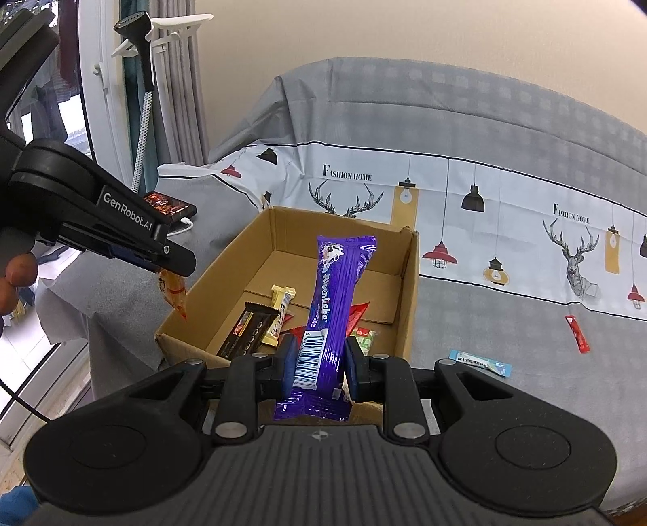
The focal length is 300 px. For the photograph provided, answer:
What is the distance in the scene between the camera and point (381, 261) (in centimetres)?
55.5

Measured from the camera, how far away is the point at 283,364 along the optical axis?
9.9 centimetres

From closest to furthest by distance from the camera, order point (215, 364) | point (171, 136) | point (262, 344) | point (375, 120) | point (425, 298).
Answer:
1. point (215, 364)
2. point (262, 344)
3. point (425, 298)
4. point (375, 120)
5. point (171, 136)

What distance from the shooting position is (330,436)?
0.06 meters

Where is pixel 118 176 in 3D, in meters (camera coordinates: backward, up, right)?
(-0.969, 0.379, -0.810)

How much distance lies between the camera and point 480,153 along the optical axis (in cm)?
62.2

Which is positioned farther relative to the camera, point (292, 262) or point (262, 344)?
point (292, 262)

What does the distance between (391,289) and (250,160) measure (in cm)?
45.6

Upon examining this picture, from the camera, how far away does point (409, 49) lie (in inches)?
26.41

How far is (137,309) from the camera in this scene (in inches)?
14.23

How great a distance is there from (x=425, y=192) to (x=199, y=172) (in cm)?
51.6

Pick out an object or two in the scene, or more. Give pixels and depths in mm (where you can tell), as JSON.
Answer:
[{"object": "small red stick", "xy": [578, 334], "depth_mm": 435}, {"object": "purple Alpenliebe pack", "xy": [335, 291], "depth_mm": 147}, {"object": "light blue sachet", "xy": [481, 362]}]

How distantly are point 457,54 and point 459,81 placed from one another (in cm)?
14.7

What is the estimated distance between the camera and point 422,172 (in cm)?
67.4

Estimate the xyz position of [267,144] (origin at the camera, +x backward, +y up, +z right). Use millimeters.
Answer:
(-793, 356, -152)

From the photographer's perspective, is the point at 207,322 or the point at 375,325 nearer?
the point at 207,322

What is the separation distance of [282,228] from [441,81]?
0.54 m

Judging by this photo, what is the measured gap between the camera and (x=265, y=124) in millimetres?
778
